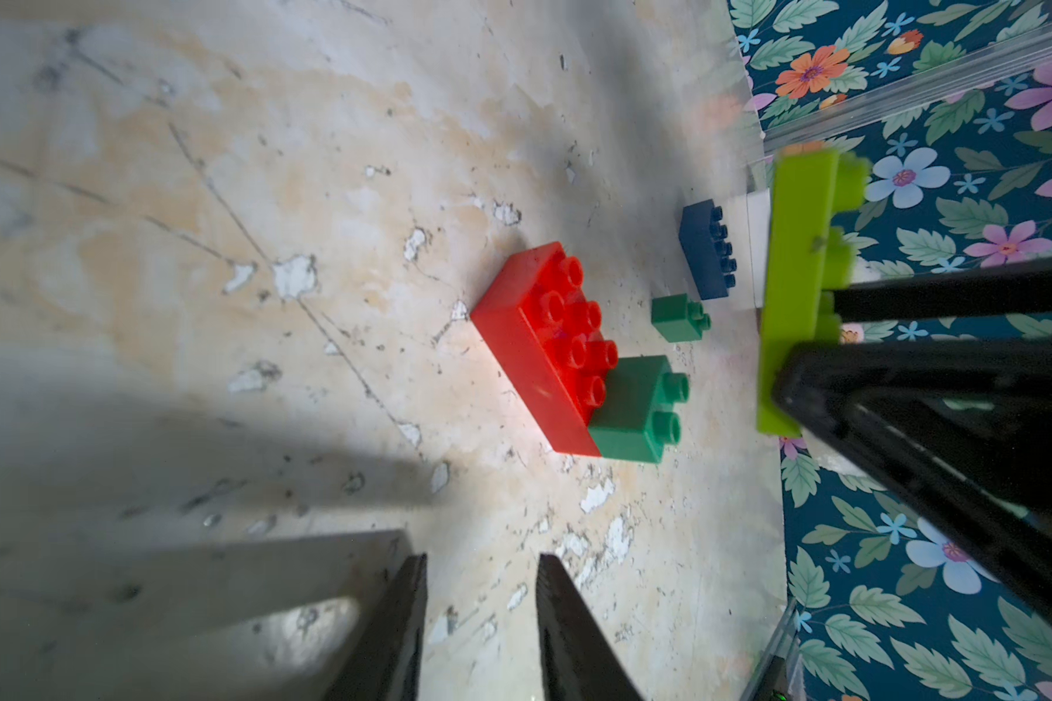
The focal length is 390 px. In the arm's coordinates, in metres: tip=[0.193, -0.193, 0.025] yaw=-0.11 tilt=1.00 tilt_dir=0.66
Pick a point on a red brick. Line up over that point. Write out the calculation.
Red brick: pixel (537, 346)
Spot straight below the gripper: (485, 574)
Gap right in the picture: about 0.016 m
Gap up in the picture: about 0.054 m
Picture right, in the arm's axes = (cos(yaw), sin(yaw)) = (cos(-0.11), sin(-0.11)) = (0.994, -0.110)
Picture up, in the arm's axes = (-sin(yaw), cos(yaw)) = (0.110, 0.994)
Move = gap right * picture right + gap up * picture up = 0.016 * (0.994, -0.110) + 0.054 * (0.110, 0.994) = (0.022, 0.052) m
Target = tip + move = (0.193, -0.193) + (0.022, 0.052) = (0.215, -0.141) m
Length of the move = sqrt(0.022^2 + 0.052^2) = 0.056 m
Lined up already (within 0.02 m)? 0.056 >= 0.02, so no
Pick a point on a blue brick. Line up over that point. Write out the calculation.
Blue brick: pixel (701, 251)
Spot straight below the gripper: (485, 574)
Gap right in the picture: about 0.225 m
Gap up in the picture: about 0.145 m
Picture right, in the arm's axes = (cos(yaw), sin(yaw)) = (cos(-0.11), sin(-0.11)) = (0.994, -0.110)
Picture up, in the arm's axes = (-sin(yaw), cos(yaw)) = (0.110, 0.994)
Move = gap right * picture right + gap up * picture up = 0.225 * (0.994, -0.110) + 0.145 * (0.110, 0.994) = (0.240, 0.119) m
Target = tip + move = (0.193, -0.193) + (0.240, 0.119) = (0.433, -0.074) m
Length of the move = sqrt(0.240^2 + 0.119^2) = 0.268 m
Lined up already (within 0.02 m)? 0.268 >= 0.02, so no
